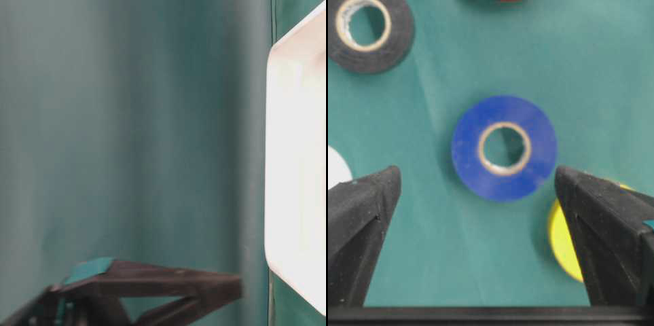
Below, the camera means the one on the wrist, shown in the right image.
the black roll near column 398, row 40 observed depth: 29.6 centimeters
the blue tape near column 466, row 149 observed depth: 30.8 centimeters
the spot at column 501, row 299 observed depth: 33.5 centimeters
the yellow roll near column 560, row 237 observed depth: 31.4 centimeters
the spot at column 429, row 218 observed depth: 32.7 centimeters
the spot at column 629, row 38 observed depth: 32.1 centimeters
